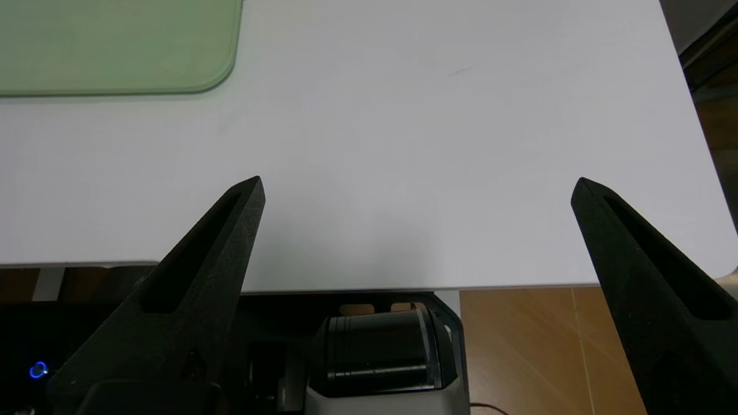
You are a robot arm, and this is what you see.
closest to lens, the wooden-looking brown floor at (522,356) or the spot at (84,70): the spot at (84,70)
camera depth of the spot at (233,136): 341 mm
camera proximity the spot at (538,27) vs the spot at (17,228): the spot at (17,228)
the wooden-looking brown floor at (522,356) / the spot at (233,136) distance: 927 mm
